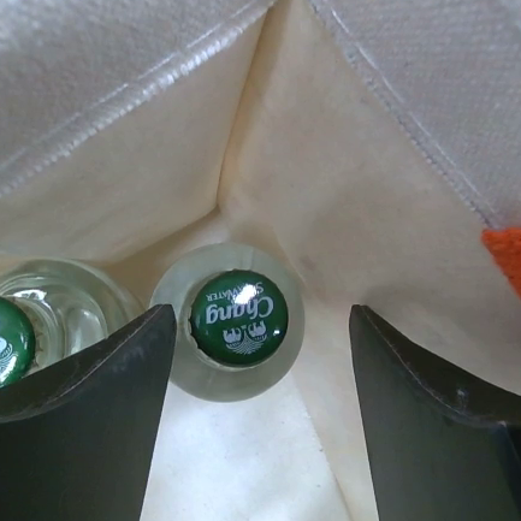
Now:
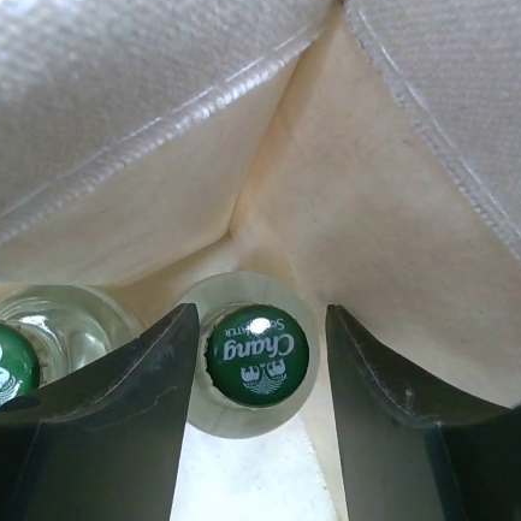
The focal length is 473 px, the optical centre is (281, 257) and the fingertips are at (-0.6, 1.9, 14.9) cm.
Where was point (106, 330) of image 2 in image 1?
[101, 305]
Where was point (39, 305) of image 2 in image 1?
[33, 281]
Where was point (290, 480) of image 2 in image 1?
[287, 444]
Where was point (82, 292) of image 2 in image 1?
[75, 268]
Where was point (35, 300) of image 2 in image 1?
[30, 276]
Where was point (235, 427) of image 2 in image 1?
[225, 391]
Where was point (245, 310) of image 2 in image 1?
[225, 275]
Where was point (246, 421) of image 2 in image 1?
[235, 384]
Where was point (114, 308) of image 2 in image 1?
[108, 284]
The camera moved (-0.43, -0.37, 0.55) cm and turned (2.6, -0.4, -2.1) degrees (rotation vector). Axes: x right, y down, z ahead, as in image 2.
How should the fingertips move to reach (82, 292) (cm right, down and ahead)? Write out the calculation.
Same point in image 1: (75, 268)
Lens distortion: small, but there's too little parallax to triangulate reliably
Depth by eye ≈ 15.4 cm
Right of the camera = (x − centre x) × depth ÷ focal length = (82 − 281) × 15.4 ÷ 473 = -6.5 cm
Down from the camera = (y − centre y) × depth ÷ focal length = (292 − 257) × 15.4 ÷ 473 = 1.1 cm
Offset = (right, down, depth) − fingertips = (-6.5, 1.1, 15.4) − (-0.6, 1.9, 14.9) = (-5.9, -0.8, 0.5) cm
Would closing now pinch that exact spot? no
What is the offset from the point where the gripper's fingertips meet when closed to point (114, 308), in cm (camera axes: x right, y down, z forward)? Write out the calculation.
Same point in image 1: (108, 284)
Lens distortion: small
Corrected for the turn = (108, 284) rotated by (-2.6, 0.4, 2.1) degrees = (110, 299)
Shift in y = 299 − 308 = -9 px, too small to triangulate
Depth by eye ≈ 17.1 cm
Right of the camera = (x − centre x) × depth ÷ focal length = (114 − 281) × 17.1 ÷ 473 = -6.0 cm
Down from the camera = (y − centre y) × depth ÷ focal length = (308 − 257) × 17.1 ÷ 473 = 1.8 cm
Offset = (right, down, depth) − fingertips = (-6.0, 1.8, 17.1) − (-0.6, 1.9, 14.9) = (-5.4, -0.1, 2.2) cm
Would closing now pinch that exact spot? no
